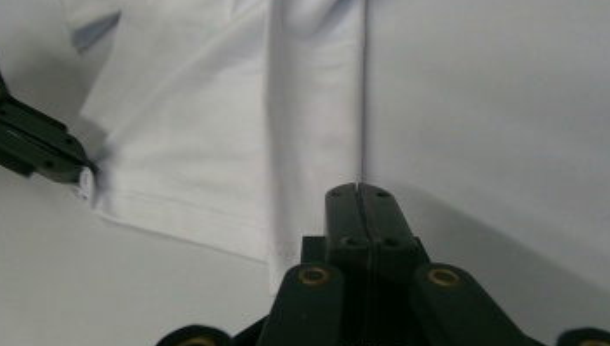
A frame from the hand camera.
The actual distance between the spot at 94,53 and the shorts at 211,108 is close to 109 mm.
Weighing the shorts at 211,108 against the spot at 454,35 for camera distance, the nearer is the spot at 454,35.
Measured from the camera, the farther of the spot at 94,53 and the spot at 134,133 is the spot at 94,53.
Straight-line distance, the spot at 336,150 to the spot at 454,35: 63 mm.
Comparing the spot at 49,86 with the spot at 28,26, the nearer to the camera is the spot at 49,86.
The camera's distance to the spot at 489,181 comes out to 120 mm.
The z-distance from the camera to the spot at 336,150 is 145 mm.
